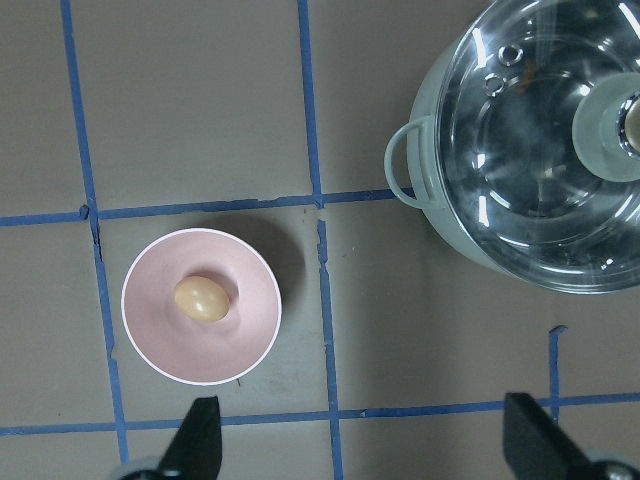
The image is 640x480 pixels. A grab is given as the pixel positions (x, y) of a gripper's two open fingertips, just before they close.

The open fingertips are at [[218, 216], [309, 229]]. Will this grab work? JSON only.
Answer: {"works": false, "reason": "finger_hits_object"}

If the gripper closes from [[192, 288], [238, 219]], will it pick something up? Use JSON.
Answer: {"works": true}

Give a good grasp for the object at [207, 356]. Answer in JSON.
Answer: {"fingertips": [[202, 317], [290, 333]]}

